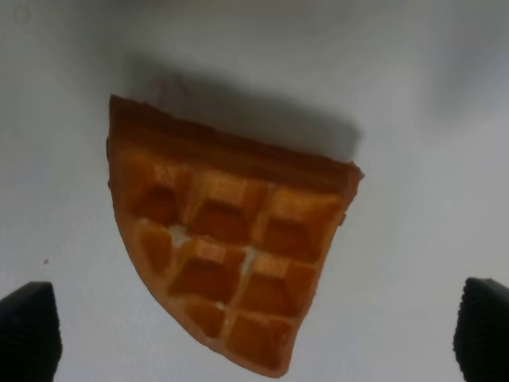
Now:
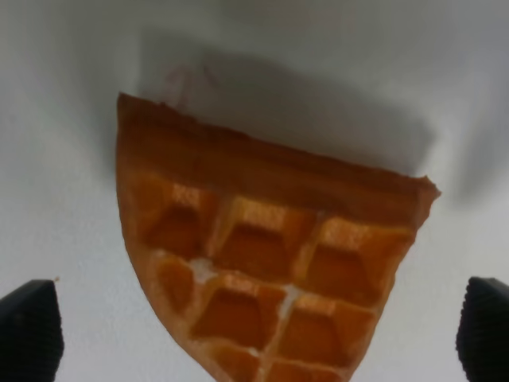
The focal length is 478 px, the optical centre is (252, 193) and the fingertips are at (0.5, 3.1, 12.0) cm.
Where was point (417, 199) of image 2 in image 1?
[346, 178]
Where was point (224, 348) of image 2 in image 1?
[196, 303]
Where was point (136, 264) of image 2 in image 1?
[123, 231]
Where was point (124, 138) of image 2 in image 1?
[115, 128]
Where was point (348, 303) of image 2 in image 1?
[295, 261]
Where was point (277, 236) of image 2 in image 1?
[238, 210]
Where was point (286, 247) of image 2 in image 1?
[246, 218]
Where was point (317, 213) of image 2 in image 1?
[268, 185]
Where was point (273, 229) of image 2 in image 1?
[235, 205]
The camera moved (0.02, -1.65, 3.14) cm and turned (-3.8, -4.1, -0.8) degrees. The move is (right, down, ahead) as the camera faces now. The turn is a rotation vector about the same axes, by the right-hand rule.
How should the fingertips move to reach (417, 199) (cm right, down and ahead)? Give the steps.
Same point in image 1: (346, 178)
Lens distortion: small
With the camera's turn undone = (346, 178) rotated by (3.8, 4.1, 0.8) degrees = (383, 147)
Shift in y = 147 - 199 = -52 px
Pixels from centre = 147 - 193 = -46 px
Depth = (focal length * move down - pixels from centre * move ahead) / shift = (478 * (-1.65) - (-46) * 3.14) / (-52) = (-788.7 - (-144.44)) / (-52) = -644.26 / (-52) = 12.4 cm
Right of the camera = (x - centre x) * depth / focal length = (417 - 252) * 12.4 / 478 = 4.3 cm
Down from the camera = (y - centre y) * depth / focal length = (199 - 193) * 12.4 / 478 = 0.2 cm
From the fingertips = (right, down, depth) - fingertips = (4.3, 0.2, 12.4) - (0.5, 3.1, 12.0) = (3.8, -2.9, 0.4) cm
If I closed now, would that point be between the fingertips? no
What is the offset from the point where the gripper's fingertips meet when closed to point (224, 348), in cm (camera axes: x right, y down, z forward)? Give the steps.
Same point in image 1: (196, 303)
Lens distortion: small
With the camera's turn undone = (196, 303) rotated by (3.8, 4.1, 0.8) degrees = (230, 269)
Shift in y = 269 - 348 = -79 px
Pixels from centre = 269 - 193 = 76 px
Depth = (focal length * move down - pixels from centre * move ahead) / shift = (478 * (-1.65) - 76 * 3.14) / (-79) = (-788.7 - 238.64) / (-79) = -1027.34 / (-79) = 13.0 cm
Right of the camera = (x - centre x) * depth / focal length = (224 - 252) * 13.0 / 478 = -0.8 cm
Down from the camera = (y - centre y) * depth / focal length = (348 - 193) * 13.0 / 478 = 4.2 cm
From the fingertips = (right, down, depth) - fingertips = (-0.8, 4.2, 13.0) - (0.5, 3.1, 12.0) = (-1.3, 1.1, 1.0) cm
If I closed now, would that point be between the fingertips? maybe
